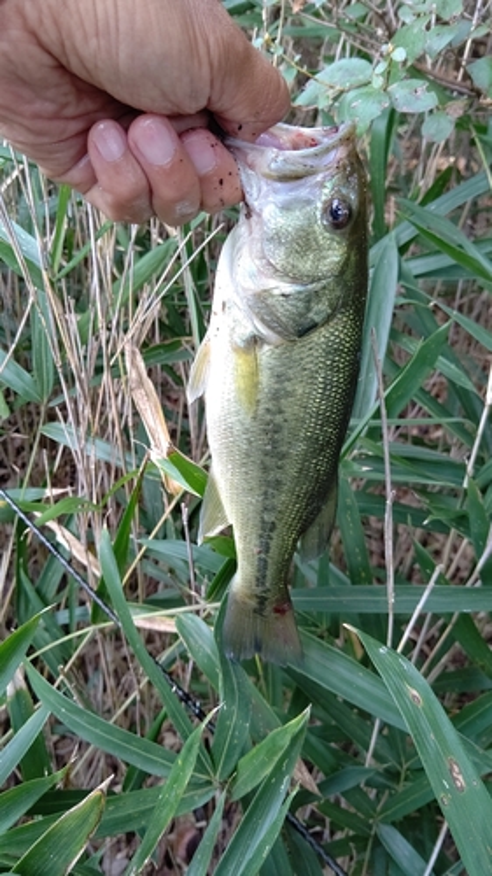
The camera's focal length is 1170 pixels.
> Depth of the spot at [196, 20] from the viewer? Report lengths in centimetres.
Somewhere near 54.2 centimetres.
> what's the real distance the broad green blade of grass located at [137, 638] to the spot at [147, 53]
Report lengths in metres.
Approximately 0.287 metres.
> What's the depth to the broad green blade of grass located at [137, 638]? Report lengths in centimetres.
About 60.1 centimetres.
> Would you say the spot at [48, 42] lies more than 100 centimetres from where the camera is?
No.
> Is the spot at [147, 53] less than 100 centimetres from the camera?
Yes.
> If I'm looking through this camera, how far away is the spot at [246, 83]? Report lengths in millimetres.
The spot at [246, 83] sits about 553 millimetres away.
